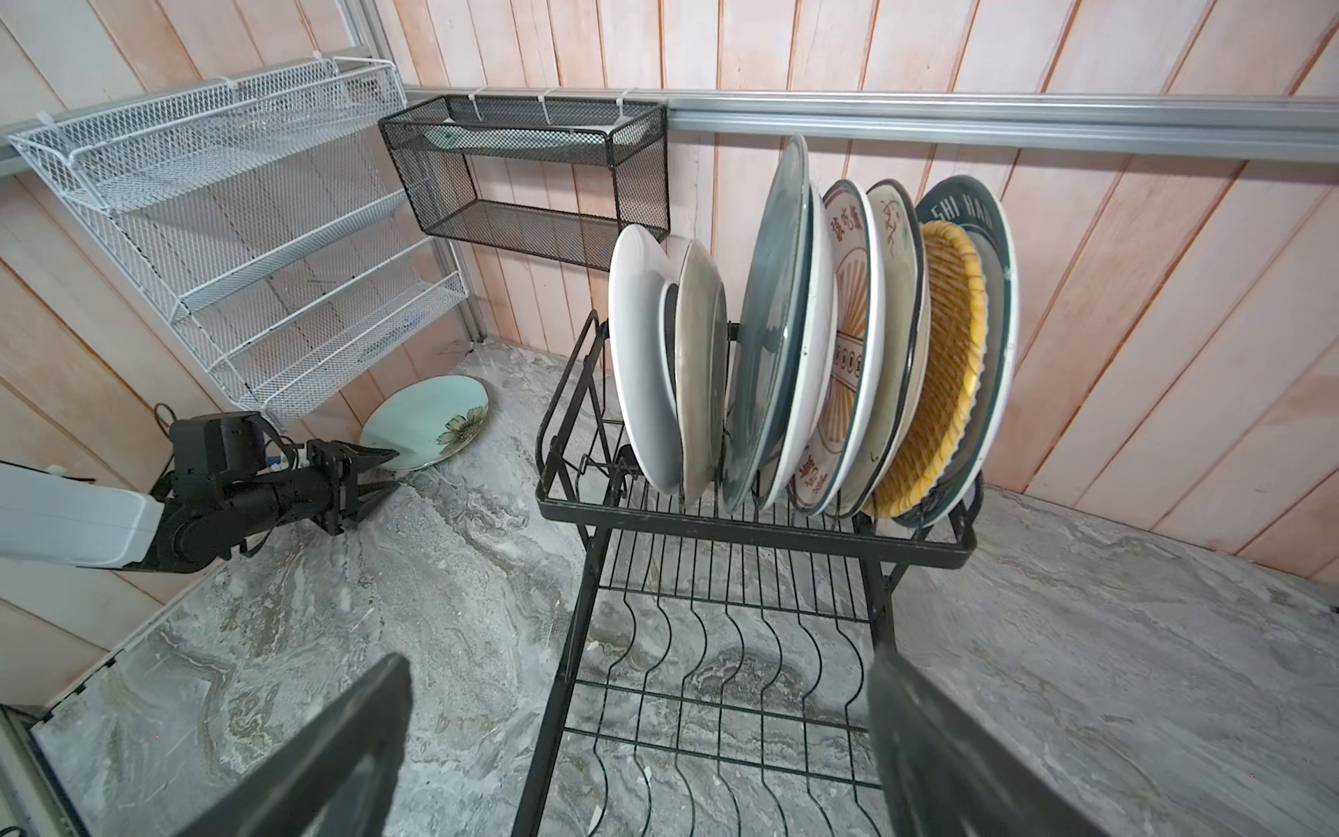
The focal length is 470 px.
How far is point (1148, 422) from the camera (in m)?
0.48
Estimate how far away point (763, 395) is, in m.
0.24
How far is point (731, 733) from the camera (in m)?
0.42
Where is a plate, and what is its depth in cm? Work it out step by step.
Pixel: (644, 286)
Endpoints: (640, 226), (648, 481)
Apparent span = sqrt((648 - 640)^2 + (481 - 226)^2) = 255 px
True span: about 15.0 cm
Depth = focal length * true span / apparent span = 470 * 15.0 / 255 = 27.6 cm
